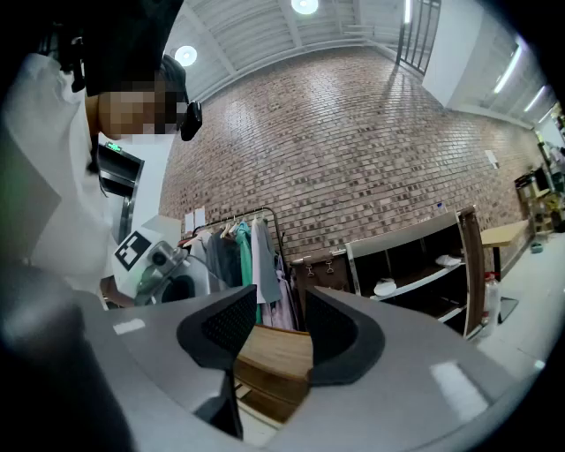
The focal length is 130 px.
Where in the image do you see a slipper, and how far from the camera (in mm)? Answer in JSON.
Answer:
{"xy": [384, 286], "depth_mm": 584}

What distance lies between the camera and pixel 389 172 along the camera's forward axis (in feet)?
3.354

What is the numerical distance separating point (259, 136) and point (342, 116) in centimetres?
102.3

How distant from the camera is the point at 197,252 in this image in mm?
979

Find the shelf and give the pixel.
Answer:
(416, 255)

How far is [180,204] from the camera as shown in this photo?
167.1 cm

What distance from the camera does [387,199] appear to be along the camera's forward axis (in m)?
1.014

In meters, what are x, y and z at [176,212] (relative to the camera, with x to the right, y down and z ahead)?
(-1.598, -0.177, 1.681)

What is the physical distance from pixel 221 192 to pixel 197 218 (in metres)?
0.462

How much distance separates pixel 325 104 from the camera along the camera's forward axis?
129.6 cm

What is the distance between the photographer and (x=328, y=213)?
3.792 ft

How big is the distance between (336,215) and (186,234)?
1.790 m

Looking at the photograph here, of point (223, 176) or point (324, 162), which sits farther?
point (223, 176)

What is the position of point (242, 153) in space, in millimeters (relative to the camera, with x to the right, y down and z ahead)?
(-508, -872, 1498)

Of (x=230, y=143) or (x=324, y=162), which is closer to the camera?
(x=324, y=162)

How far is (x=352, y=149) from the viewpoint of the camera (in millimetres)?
1153

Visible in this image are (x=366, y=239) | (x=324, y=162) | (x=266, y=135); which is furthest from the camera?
(x=266, y=135)

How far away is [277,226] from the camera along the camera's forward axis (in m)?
1.055

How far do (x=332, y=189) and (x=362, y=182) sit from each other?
0.950 feet
